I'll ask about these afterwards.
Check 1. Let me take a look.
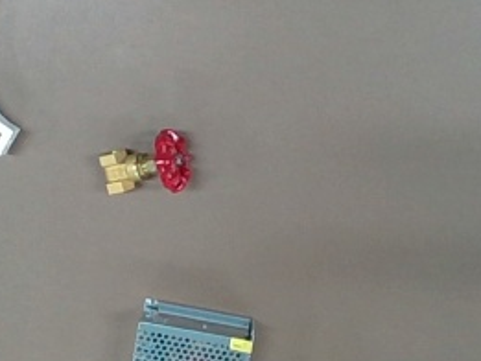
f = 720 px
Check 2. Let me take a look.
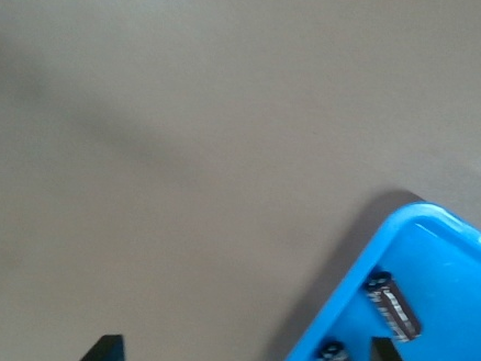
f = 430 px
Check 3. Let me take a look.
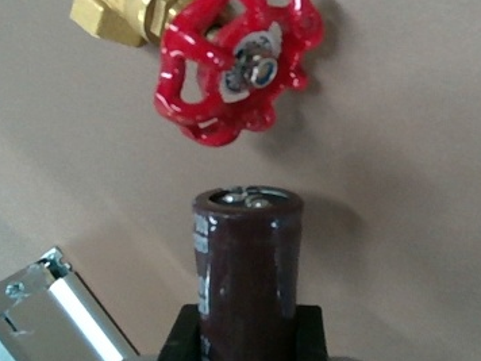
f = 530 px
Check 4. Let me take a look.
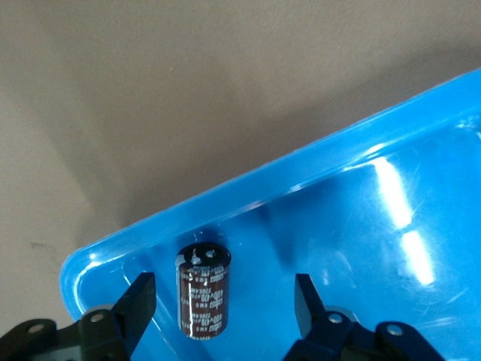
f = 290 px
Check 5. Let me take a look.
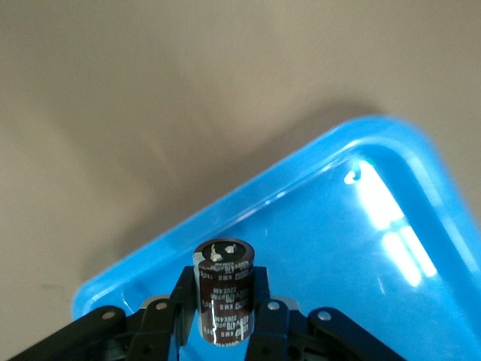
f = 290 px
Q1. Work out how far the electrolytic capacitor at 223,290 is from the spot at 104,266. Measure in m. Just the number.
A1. 0.143

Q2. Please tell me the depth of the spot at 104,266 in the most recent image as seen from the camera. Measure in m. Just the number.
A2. 0.232

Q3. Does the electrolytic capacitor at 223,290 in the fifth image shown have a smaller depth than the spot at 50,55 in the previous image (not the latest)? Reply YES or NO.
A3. YES

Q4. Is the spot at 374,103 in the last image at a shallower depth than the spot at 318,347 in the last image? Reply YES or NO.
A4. NO

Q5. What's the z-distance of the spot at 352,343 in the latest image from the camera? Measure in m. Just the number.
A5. 0.094

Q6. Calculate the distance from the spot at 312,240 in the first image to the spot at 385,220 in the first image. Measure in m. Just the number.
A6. 0.066

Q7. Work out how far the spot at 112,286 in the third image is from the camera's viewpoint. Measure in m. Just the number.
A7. 0.221

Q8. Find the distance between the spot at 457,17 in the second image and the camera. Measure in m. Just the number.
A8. 0.350

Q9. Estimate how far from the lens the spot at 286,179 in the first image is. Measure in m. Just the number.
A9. 0.618

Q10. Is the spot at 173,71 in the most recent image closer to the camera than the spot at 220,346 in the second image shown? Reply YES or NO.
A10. YES

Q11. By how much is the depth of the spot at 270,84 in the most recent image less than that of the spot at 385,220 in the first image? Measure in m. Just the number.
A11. 0.445

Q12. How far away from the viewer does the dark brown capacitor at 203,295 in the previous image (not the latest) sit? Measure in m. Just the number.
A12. 0.151

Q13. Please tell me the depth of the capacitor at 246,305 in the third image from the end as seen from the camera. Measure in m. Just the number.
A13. 0.137

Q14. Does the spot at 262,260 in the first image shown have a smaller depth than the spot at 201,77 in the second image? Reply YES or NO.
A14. NO

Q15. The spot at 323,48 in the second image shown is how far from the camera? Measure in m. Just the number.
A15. 0.363

